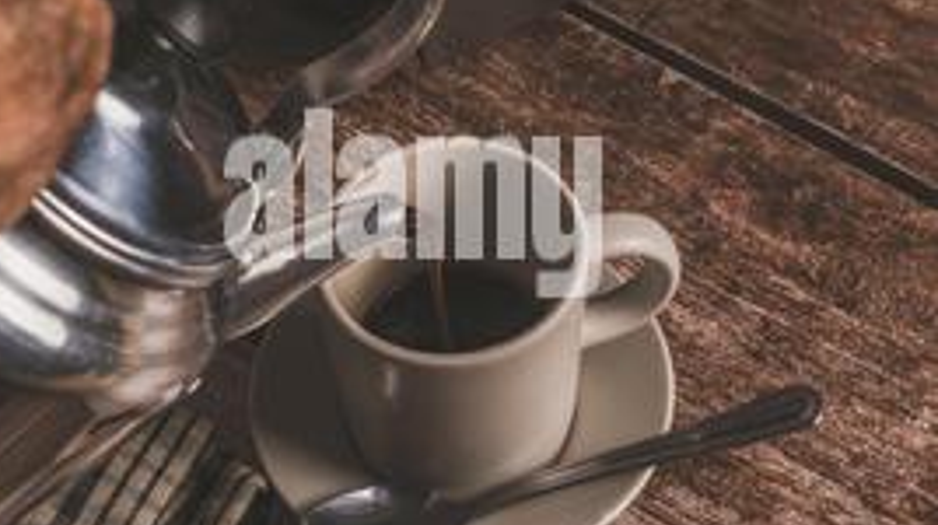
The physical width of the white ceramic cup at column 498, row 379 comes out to 8 cm.
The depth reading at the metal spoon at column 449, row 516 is 112 cm.
